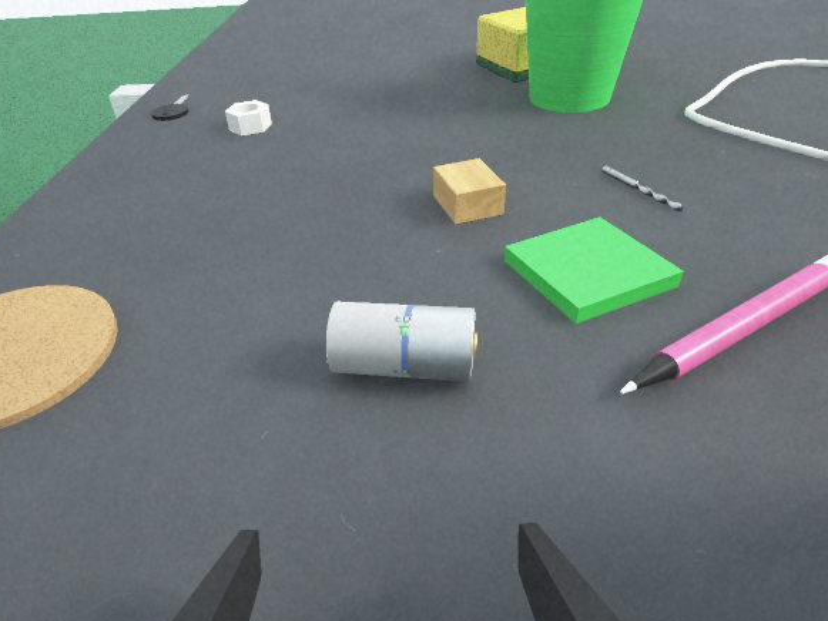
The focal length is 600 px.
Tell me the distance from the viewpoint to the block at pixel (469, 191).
approximately 28.9 cm
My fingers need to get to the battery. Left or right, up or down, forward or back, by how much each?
right: 0.6 cm, up: 3.7 cm, forward: 6.7 cm
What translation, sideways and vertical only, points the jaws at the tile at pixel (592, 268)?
right: 8.6 cm, up: 5.8 cm
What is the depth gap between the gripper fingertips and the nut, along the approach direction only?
approximately 29.1 cm
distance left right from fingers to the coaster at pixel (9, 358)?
left: 14.9 cm
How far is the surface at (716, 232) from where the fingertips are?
approximately 22.7 cm
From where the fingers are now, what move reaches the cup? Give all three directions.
right: 11.8 cm, up: 18.0 cm, forward: 26.6 cm
